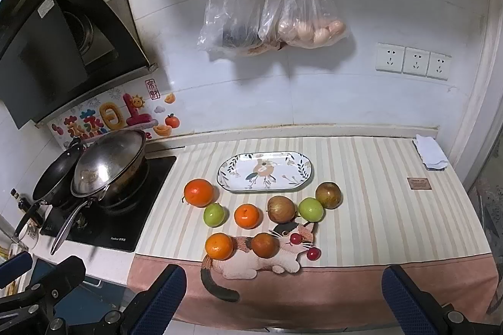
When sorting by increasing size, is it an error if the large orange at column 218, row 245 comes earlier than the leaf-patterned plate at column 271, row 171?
no
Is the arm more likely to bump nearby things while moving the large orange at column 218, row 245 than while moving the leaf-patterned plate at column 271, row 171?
no
